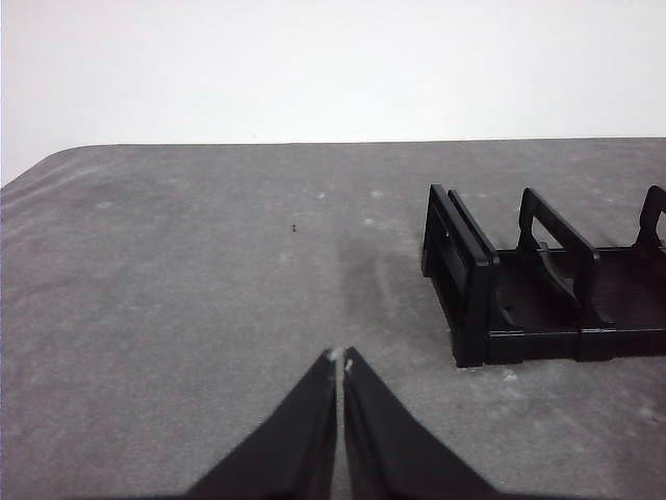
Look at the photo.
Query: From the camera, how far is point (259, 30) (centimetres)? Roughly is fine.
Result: 64 cm from the camera.
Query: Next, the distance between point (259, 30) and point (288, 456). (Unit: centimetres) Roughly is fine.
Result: Somewhere around 66 cm.
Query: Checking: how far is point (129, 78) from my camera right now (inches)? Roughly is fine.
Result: About 26 in from the camera.
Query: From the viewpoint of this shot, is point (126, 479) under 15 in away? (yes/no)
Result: yes
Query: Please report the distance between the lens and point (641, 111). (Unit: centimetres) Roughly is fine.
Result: 73 cm.
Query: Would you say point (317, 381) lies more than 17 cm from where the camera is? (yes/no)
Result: no
